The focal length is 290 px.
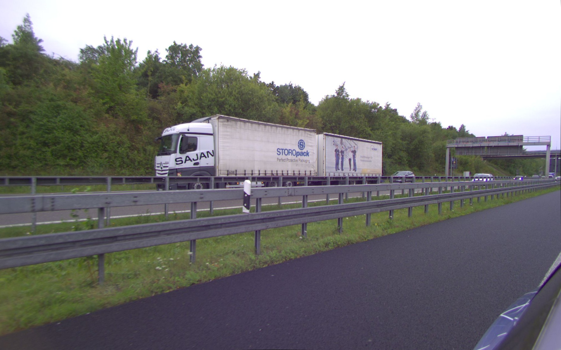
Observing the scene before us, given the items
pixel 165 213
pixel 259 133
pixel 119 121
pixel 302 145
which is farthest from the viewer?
pixel 119 121

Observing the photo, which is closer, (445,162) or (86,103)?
(86,103)

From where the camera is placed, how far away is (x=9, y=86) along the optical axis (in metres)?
24.7

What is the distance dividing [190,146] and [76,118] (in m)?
15.0

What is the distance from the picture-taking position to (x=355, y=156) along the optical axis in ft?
75.9

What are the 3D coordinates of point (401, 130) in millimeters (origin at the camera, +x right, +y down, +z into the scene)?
(24237, -7761, 56548)

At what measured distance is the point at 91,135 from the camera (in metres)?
23.8

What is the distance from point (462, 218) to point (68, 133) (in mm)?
26203

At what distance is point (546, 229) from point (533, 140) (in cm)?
5865

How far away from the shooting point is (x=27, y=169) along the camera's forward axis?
825 inches

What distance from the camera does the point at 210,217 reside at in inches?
321

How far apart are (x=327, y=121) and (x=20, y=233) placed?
155ft

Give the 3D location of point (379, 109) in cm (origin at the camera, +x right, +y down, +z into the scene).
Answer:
(1766, -1027, 5000)

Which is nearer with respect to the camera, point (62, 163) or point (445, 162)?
point (62, 163)

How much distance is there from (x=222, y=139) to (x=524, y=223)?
492 inches

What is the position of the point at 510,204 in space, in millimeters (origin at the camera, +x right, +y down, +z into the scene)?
(11609, 1556, 14440)

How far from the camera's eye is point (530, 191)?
24119 millimetres

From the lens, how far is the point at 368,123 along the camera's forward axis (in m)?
48.4

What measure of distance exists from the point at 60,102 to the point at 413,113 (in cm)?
7543

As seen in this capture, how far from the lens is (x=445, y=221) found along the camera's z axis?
8.98 m

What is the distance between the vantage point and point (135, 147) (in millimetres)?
27229

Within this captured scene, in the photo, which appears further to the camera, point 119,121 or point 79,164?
point 119,121

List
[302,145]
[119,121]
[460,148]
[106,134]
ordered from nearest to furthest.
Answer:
[302,145] < [106,134] < [119,121] < [460,148]
